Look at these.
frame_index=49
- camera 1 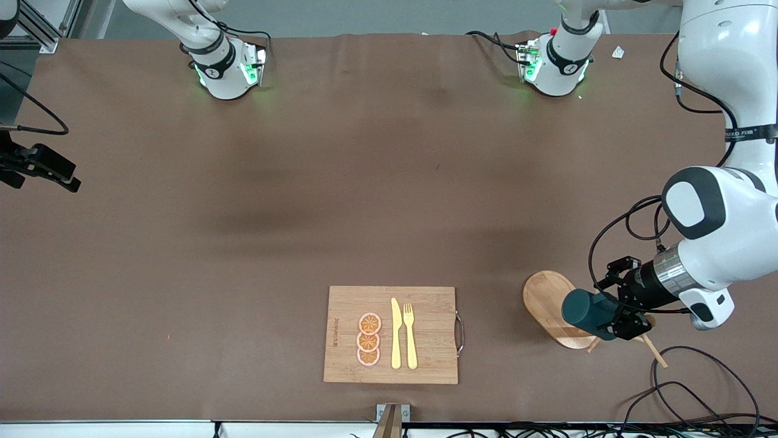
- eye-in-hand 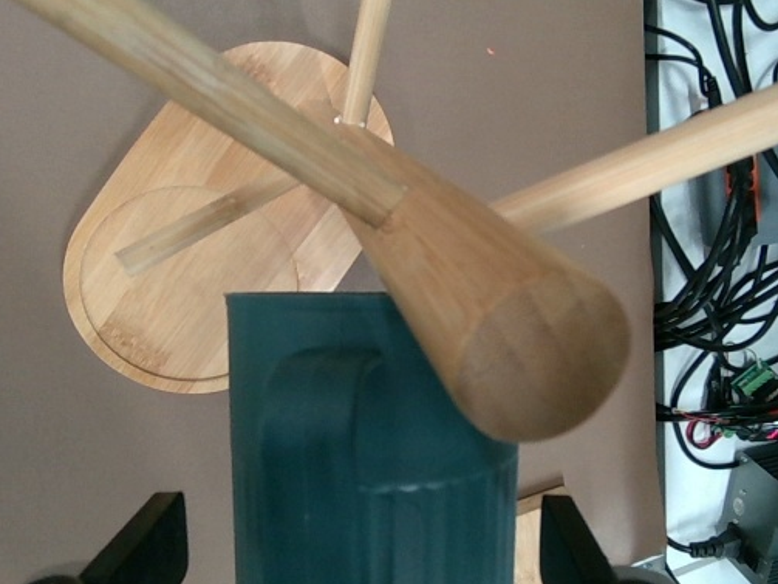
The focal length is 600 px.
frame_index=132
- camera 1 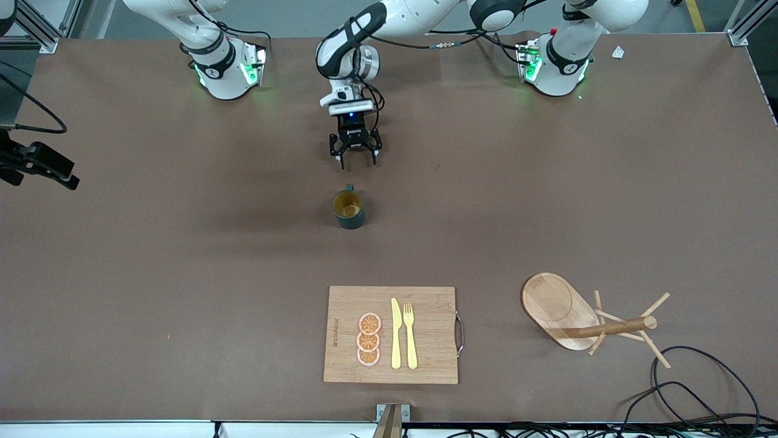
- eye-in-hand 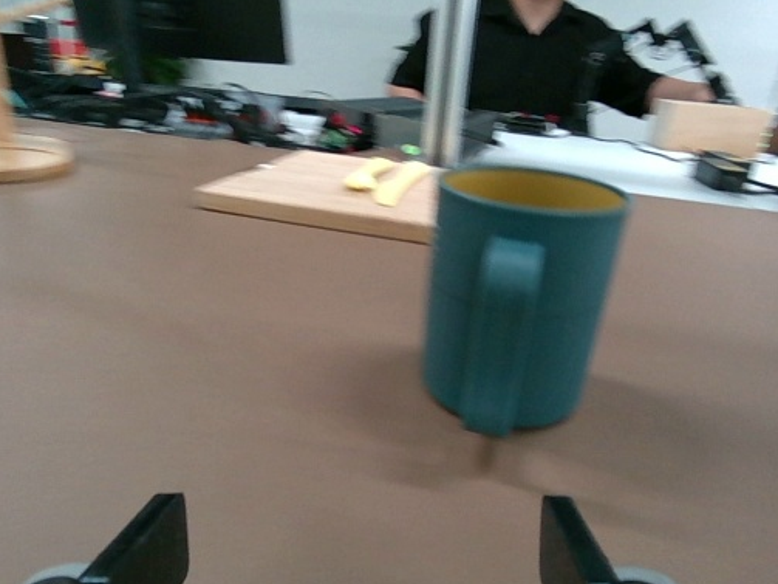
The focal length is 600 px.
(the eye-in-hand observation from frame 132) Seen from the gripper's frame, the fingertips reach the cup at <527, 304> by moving 54 mm to the right, 58 mm up and 48 mm forward.
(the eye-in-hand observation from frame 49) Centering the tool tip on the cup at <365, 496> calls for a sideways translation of 4 mm to the right.
